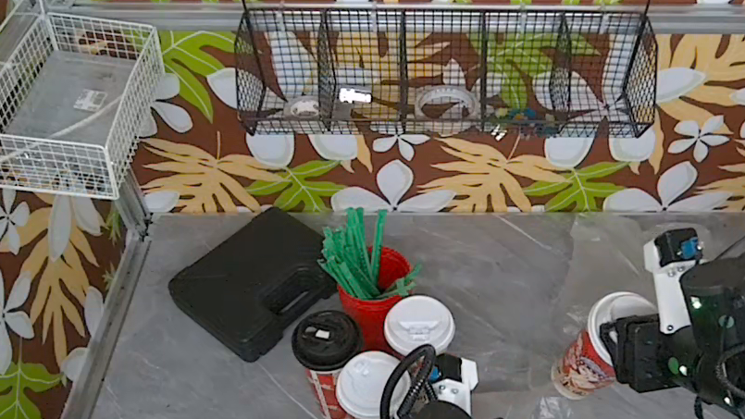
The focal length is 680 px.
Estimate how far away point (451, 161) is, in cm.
118.2
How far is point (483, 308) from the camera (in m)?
1.12
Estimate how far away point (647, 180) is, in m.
1.21
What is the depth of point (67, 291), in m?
1.04
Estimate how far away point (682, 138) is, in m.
1.14
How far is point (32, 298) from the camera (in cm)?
94.5
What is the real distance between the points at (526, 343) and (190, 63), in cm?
66.9
